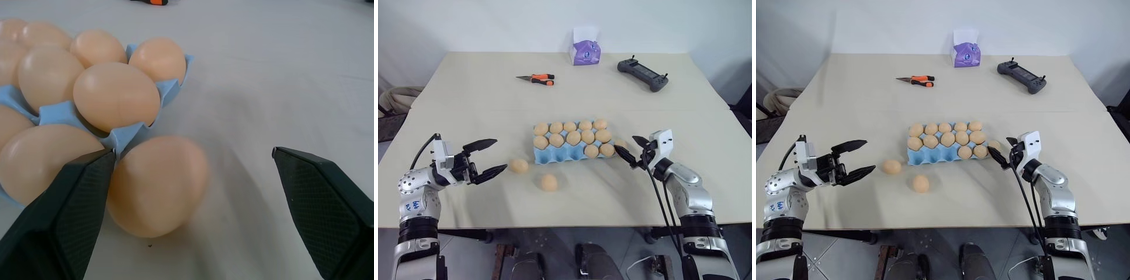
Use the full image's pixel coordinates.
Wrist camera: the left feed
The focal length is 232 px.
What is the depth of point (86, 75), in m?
0.13
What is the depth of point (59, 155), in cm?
9.4
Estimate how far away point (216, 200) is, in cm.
12.0
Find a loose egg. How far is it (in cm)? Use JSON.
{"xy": [157, 183], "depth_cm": 9.1}
